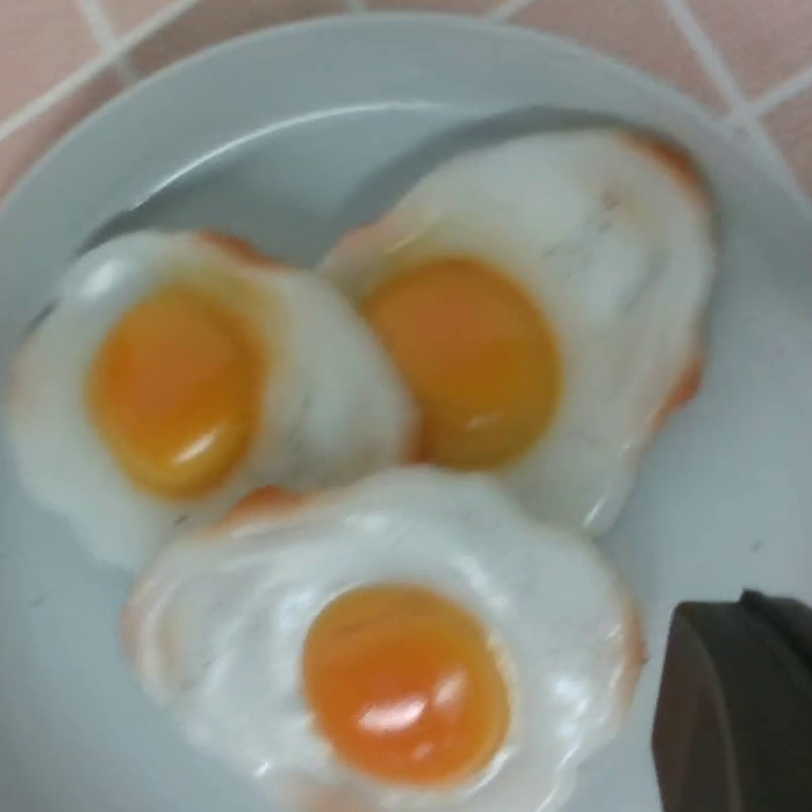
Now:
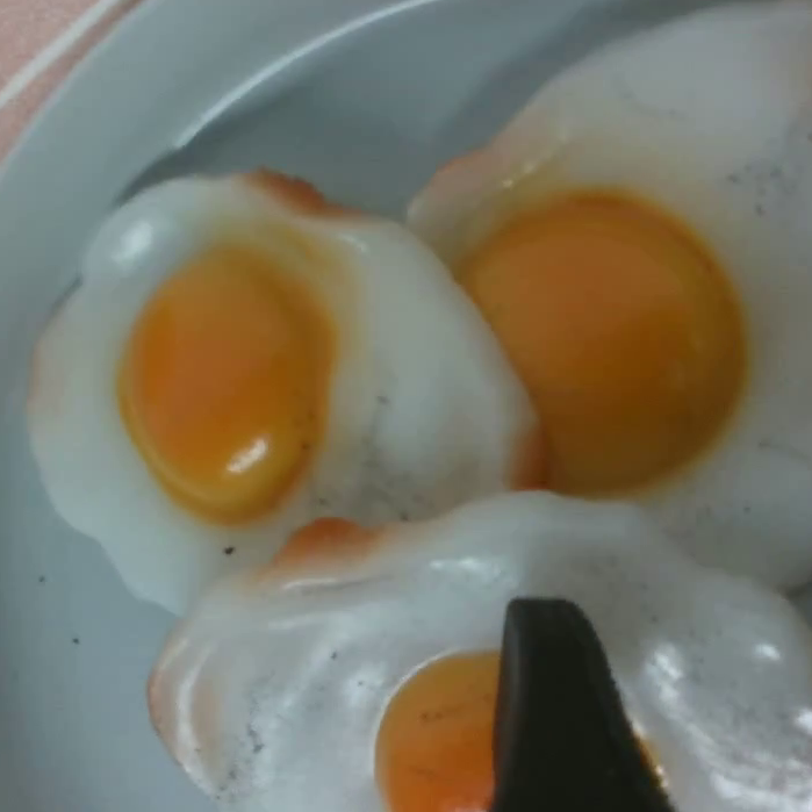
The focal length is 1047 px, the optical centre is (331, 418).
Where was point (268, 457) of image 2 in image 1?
[214, 446]
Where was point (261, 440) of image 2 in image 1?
[208, 434]
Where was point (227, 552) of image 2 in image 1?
[179, 521]
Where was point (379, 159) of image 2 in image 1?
[290, 228]
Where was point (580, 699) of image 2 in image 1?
on the gripper
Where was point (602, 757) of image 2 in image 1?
on the gripper
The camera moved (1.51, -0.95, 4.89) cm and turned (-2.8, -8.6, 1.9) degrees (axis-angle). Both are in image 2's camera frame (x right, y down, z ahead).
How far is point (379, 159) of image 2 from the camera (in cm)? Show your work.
In image 1: (290, 228)
Lens distortion: small
Corrected for the turn = (290, 228) rotated by (2.8, 8.6, -1.9) degrees = (441, 172)
Parallax in x = 441 - 379 = 62 px
Pixels from centre = 441 - 331 = 110 px
Depth = (focal length * move right - pixels from centre * move ahead) / parallax = (1047 * 1.51 - 110 * 4.89) / 62 = (1580.97 - 537.9) / 62 = 1043.07 / 62 = 16.8 cm
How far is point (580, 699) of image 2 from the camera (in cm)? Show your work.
In image 1: it moves with the camera, so can't triangulate
Estimated depth ~ 9.4 cm
